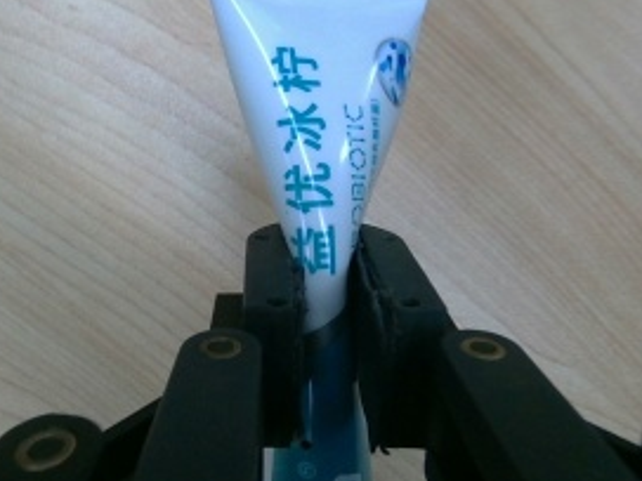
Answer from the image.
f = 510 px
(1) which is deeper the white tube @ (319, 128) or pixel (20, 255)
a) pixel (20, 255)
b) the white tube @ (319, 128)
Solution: a
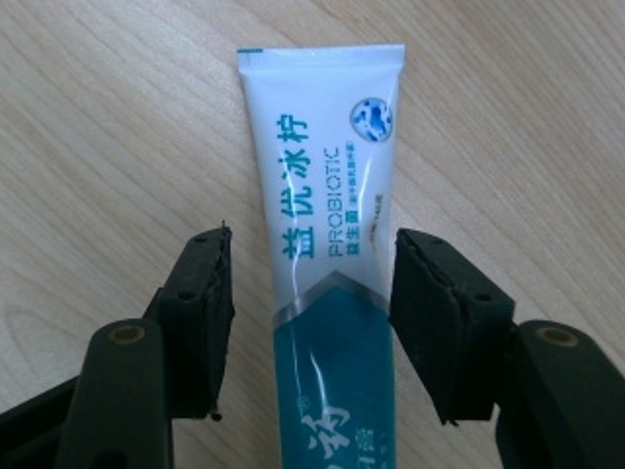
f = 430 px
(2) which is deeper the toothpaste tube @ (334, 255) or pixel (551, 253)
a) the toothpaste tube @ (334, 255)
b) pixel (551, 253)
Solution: b
